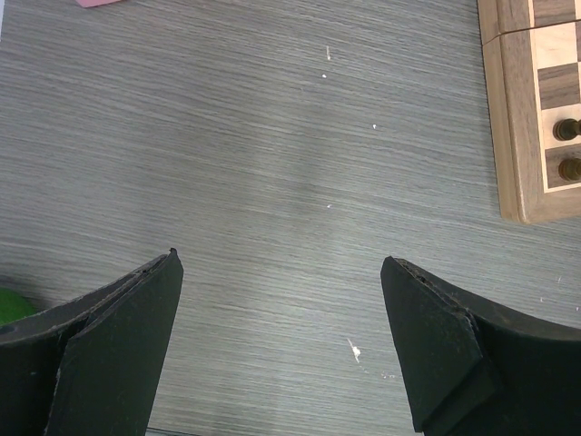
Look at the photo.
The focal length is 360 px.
the chessboard located at (533, 63) forward separation from the gripper tips along the gripper's pointing direction: 17.1cm
end effector lateral offset to the chessboard located at (533, 63): right by 18.2cm
